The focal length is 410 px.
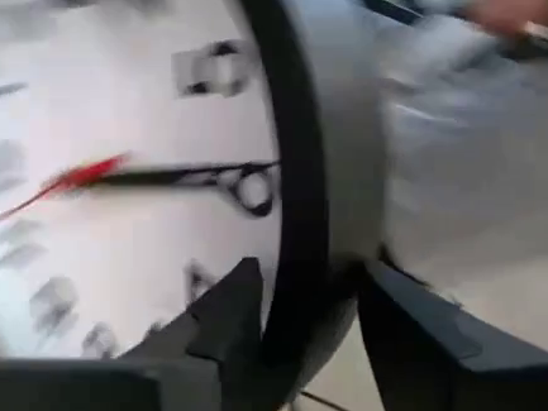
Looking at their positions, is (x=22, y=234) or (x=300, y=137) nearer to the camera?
(x=300, y=137)

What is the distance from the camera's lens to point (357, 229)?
93mm

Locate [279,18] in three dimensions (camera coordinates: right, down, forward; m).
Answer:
(0.001, -0.037, 0.080)

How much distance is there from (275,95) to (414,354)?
0.06 metres

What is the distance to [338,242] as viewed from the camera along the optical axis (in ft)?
0.29

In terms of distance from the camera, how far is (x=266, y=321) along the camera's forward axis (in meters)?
0.09

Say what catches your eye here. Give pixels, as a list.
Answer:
- wall clock (120,178)

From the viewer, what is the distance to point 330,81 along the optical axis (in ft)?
0.28

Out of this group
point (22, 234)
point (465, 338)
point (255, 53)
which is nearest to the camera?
point (465, 338)

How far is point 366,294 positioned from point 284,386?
0.03 m

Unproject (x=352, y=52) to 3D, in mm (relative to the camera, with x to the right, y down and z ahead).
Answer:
(18, -34, 92)

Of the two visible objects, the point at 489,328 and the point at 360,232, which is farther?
the point at 360,232

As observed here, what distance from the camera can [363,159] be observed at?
3.67 inches

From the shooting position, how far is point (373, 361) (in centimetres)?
9.1

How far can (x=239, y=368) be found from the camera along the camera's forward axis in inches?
2.77

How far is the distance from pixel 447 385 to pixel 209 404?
0.118 ft

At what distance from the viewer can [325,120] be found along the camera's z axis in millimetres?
82
